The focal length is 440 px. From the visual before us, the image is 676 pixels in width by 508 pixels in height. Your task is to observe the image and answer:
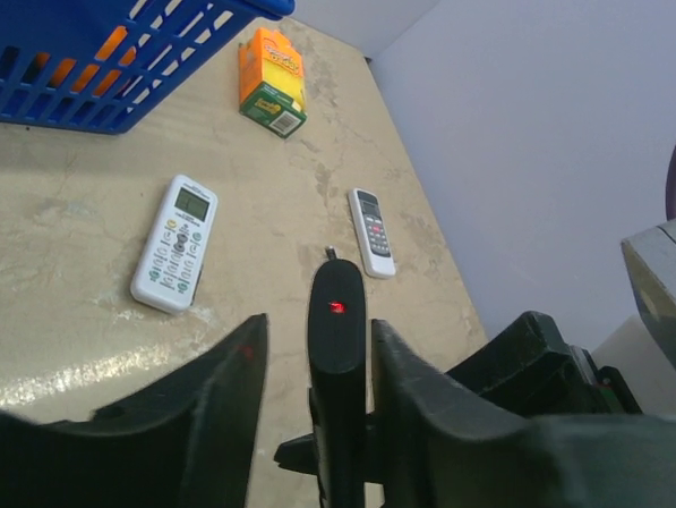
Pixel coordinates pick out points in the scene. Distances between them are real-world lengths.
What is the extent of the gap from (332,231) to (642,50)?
0.536 m

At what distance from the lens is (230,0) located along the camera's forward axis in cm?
26.9

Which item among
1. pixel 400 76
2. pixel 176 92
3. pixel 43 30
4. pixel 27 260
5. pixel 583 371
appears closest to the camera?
pixel 583 371

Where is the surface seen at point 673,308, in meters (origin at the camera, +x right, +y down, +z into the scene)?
(0.085, 0.014, 0.110)

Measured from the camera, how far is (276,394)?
0.418 metres

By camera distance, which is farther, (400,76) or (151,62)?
(400,76)

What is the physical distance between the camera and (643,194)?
0.648m

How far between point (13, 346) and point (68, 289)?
0.171ft

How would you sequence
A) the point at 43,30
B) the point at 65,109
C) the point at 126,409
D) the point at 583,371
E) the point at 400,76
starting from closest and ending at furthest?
the point at 126,409, the point at 583,371, the point at 43,30, the point at 65,109, the point at 400,76

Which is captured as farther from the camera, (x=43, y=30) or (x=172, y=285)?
(x=172, y=285)

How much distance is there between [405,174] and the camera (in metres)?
0.809

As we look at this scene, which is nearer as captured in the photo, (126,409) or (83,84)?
(126,409)

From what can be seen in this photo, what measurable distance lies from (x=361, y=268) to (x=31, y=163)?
1.250 feet

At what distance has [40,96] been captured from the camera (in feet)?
1.063

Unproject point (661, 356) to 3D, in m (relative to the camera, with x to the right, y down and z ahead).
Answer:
(0.104, 0.033, 0.139)

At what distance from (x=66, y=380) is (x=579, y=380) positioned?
31.1 cm

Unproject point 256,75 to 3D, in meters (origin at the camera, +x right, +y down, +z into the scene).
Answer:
(-0.099, -0.216, 0.535)

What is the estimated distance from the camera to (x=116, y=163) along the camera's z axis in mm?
394

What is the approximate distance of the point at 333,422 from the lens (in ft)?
0.352

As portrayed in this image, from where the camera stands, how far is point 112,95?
344 millimetres

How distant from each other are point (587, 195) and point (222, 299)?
59.6 centimetres

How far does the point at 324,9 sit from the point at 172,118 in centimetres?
42.3

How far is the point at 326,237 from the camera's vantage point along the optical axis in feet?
1.866
